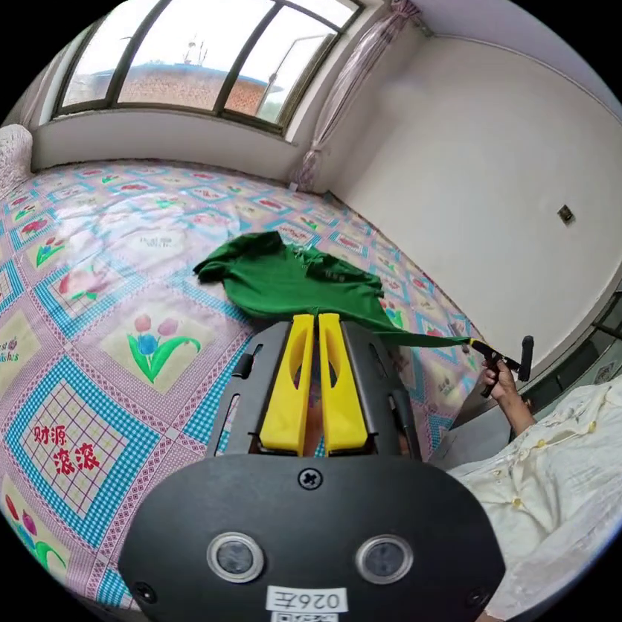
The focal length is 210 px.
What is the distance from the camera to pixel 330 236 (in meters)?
1.086

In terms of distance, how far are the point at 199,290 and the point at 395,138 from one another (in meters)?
2.006

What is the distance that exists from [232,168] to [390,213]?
1.354 m

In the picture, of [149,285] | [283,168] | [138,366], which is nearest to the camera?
[138,366]

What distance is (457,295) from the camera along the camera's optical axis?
129.2cm

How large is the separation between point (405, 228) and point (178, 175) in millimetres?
1635

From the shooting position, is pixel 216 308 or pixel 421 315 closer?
pixel 216 308

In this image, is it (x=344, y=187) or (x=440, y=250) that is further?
(x=344, y=187)

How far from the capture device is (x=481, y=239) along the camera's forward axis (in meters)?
1.090

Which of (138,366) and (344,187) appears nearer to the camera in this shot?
(138,366)

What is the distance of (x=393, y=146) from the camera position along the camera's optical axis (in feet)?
4.649

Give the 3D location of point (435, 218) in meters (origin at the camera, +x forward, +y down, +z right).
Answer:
(1.313, -0.709, 0.931)

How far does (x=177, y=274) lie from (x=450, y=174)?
1784 mm

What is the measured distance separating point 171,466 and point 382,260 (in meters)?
1.262

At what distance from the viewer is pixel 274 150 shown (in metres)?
1.441

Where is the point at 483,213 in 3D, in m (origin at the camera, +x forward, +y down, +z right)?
(1.036, -0.684, 1.178)

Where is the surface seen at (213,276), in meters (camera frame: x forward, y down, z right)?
(0.509, -0.091, -0.254)

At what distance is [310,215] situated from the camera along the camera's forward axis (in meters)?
1.211

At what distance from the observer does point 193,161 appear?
1181mm

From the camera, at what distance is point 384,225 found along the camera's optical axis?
1642mm

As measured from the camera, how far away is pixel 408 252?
1.525 meters

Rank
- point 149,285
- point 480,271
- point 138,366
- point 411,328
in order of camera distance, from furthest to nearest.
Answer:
point 480,271 > point 411,328 > point 149,285 > point 138,366

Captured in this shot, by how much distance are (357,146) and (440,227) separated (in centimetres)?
117.8
